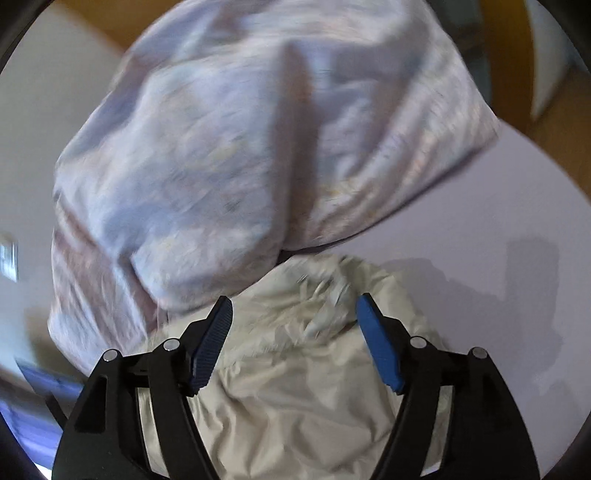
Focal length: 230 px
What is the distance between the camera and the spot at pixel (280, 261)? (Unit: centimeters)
28.3 cm
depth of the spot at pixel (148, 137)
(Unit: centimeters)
15.5 cm
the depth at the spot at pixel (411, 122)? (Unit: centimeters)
18.3 cm
